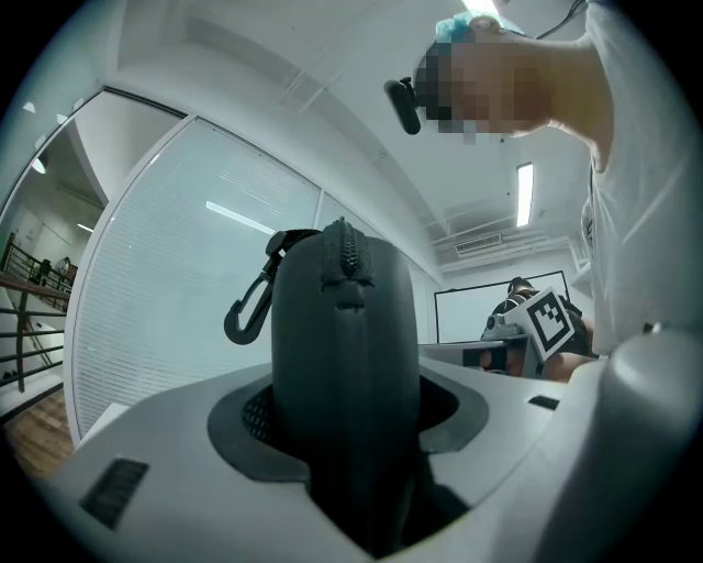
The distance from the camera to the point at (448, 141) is 144.9 centimetres.
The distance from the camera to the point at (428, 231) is 319.4 centimetres.
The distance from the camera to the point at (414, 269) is 230.5 centimetres.
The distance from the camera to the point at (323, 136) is 136.5 centimetres.
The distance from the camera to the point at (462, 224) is 282.3 centimetres.
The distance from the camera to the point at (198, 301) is 55.8 centimetres.
